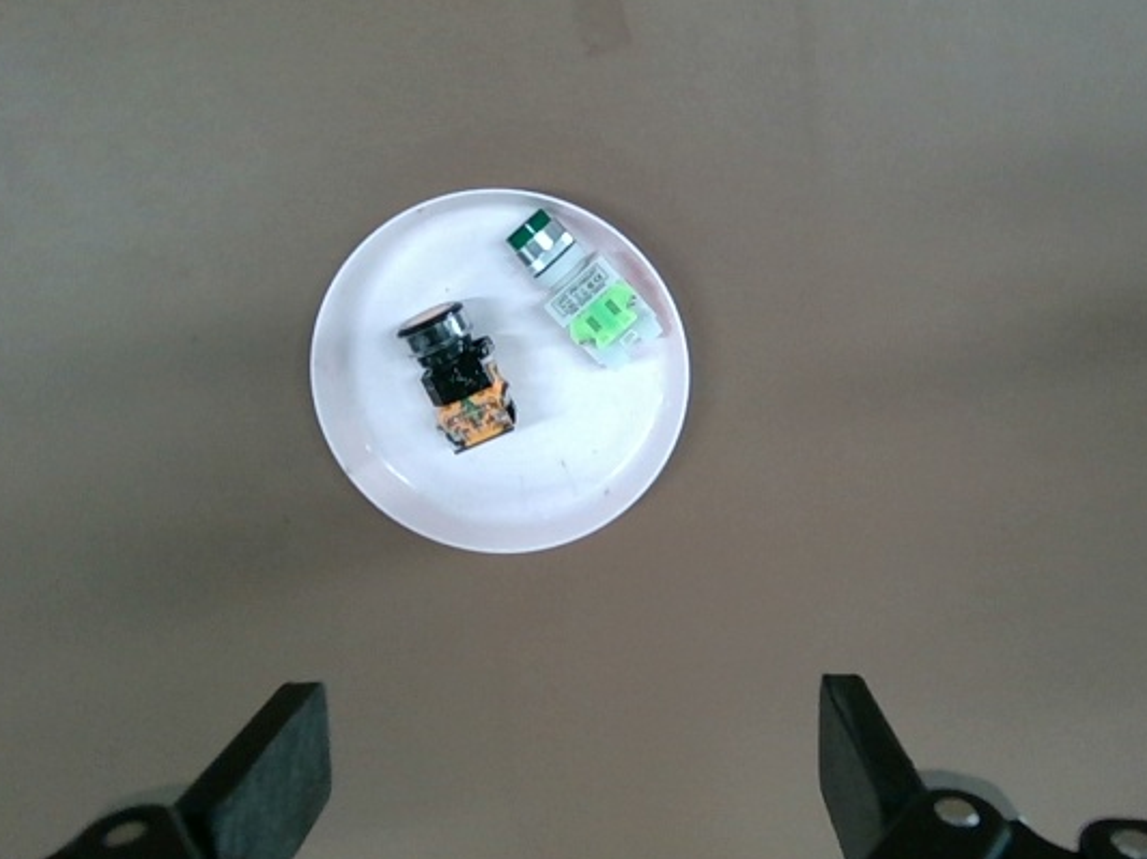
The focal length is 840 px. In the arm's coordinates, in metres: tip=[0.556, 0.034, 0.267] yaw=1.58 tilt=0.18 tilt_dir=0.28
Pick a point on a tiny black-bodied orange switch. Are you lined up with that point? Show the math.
Tiny black-bodied orange switch: at (457, 379)
Where the gripper would land: (583, 364)
Error right in the image ≈ -0.059 m
Error up in the image ≈ 0.003 m
Image right, in the arm's axes = (cos(yaw), sin(yaw)) = (cos(1.58), sin(1.58)) = (-0.009, 1.000)
Image up, in the arm's axes = (-sin(yaw), cos(yaw)) = (-1.000, -0.009)
Move = error right × image right + error up × image up = -0.059 × (-0.009, 1.000) + 0.003 × (-1.000, -0.009) = (-0.002, -0.059) m
Target = tip + move = (0.556, 0.034) + (-0.002, -0.059) = (0.554, -0.025) m
Distance to move = √((-0.002)² + (-0.059)²) = 0.059 m
Lined up (within 0.02 m)? 0.059 ≥ 0.02, so no
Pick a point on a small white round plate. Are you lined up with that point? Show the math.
Small white round plate: at (377, 470)
Where the gripper would land: (583, 364)
Error right in the image ≈ -0.107 m
Error up in the image ≈ -0.050 m
Image right, in the arm's axes = (cos(yaw), sin(yaw)) = (cos(1.58), sin(1.58)) = (-0.009, 1.000)
Image up, in the arm's axes = (-sin(yaw), cos(yaw)) = (-1.000, -0.009)
Move = error right × image right + error up × image up = -0.107 × (-0.009, 1.000) + (-0.050) × (-1.000, -0.009) = (0.051, -0.107) m
Target = tip + move = (0.556, 0.034) + (0.051, -0.107) = (0.607, -0.073) m
Distance to move = √(0.051² + (-0.107)²) = 0.119 m
Lined up (within 0.02 m)? 0.119 ≥ 0.02, so no
